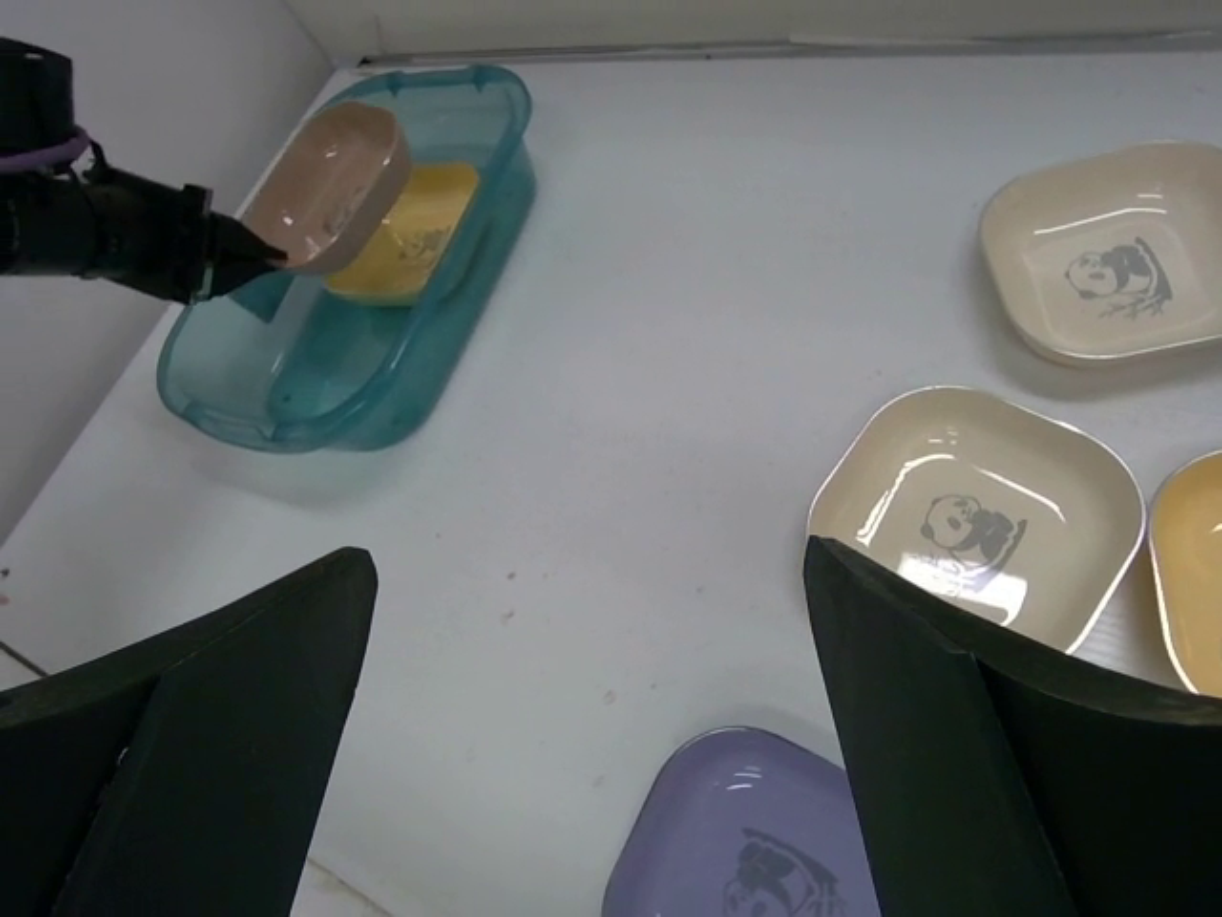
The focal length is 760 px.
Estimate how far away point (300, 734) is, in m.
0.11
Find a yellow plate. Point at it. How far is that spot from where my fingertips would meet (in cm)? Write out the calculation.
Where the fingertips would meet: at (588, 561), depth ≈ 14.9 cm
Yellow plate: at (388, 276), depth ≈ 64.9 cm
Ahead = object depth - fingertip depth = 64.9 - 14.9 = 50.0 cm
Right of the fingertips ≈ -19.0 cm
Down from the fingertips ≈ -18.1 cm
Total distance = sqrt(ahead^2 + right^2 + down^2) = sqrt(50.0^2 + (-19.0)^2 + (-18.1)^2) = 56.5 cm
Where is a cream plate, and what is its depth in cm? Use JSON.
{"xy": [1003, 511], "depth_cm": 41.2}
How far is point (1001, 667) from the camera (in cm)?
8.1
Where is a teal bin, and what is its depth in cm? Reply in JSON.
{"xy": [277, 367], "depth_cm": 67.4}
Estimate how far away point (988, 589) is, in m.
0.40
